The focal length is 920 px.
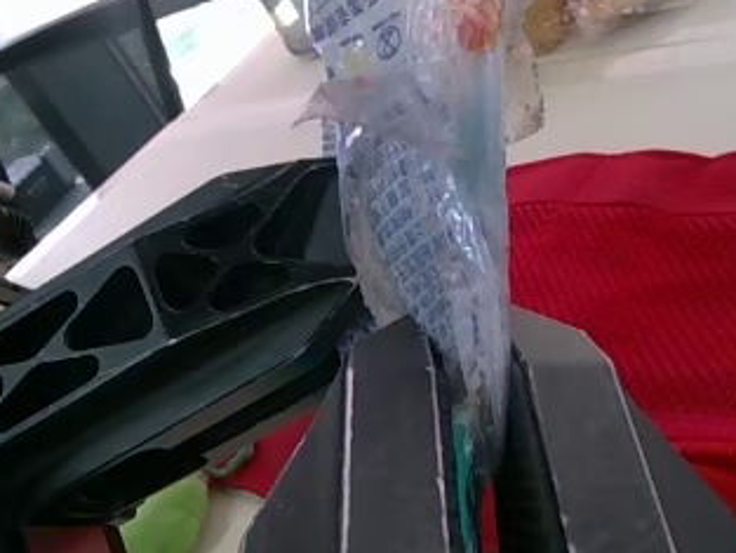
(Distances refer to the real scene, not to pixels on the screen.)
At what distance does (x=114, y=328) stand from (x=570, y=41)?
0.437 meters

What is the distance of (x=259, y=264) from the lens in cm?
12.1

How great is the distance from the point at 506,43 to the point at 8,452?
8.7 cm

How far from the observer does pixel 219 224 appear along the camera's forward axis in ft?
0.408

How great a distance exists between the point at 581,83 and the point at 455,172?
1.340ft

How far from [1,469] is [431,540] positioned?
8.9 cm

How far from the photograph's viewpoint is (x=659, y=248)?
323 millimetres

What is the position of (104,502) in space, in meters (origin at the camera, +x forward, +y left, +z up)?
(0.139, 0.041, -0.035)

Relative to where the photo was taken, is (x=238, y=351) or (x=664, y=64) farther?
(x=664, y=64)

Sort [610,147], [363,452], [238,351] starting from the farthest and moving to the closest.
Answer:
1. [610,147]
2. [238,351]
3. [363,452]

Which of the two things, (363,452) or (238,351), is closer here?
(363,452)

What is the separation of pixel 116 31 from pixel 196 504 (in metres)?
0.706

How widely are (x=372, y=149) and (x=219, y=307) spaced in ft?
0.127

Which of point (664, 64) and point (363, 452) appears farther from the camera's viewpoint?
point (664, 64)

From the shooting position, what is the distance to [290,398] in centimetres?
13.2

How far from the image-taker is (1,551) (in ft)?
0.417

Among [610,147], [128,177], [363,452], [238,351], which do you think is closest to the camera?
[363,452]

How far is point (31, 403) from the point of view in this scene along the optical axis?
0.128m

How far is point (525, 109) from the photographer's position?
0.107 metres

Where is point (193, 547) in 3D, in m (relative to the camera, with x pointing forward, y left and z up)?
(0.348, 0.067, -0.104)

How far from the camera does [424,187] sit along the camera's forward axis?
0.293 feet

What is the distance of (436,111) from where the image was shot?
0.291 ft

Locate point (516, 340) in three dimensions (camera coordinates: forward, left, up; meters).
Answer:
(0.083, -0.013, -0.006)
